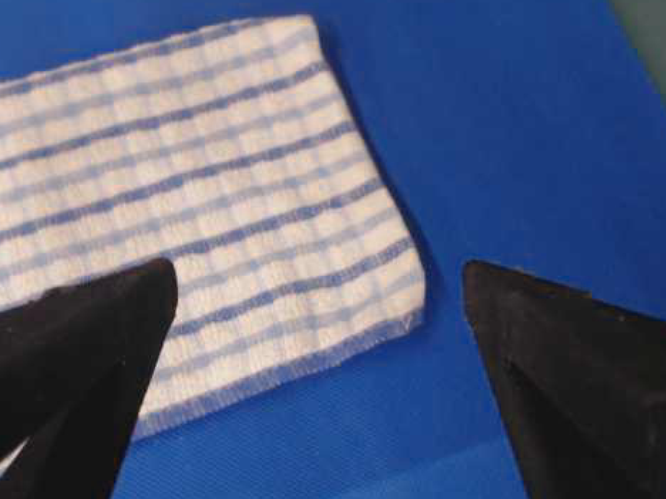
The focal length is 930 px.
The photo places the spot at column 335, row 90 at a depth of 360 mm.
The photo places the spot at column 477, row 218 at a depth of 345 mm.
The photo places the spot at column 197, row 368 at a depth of 306 mm.
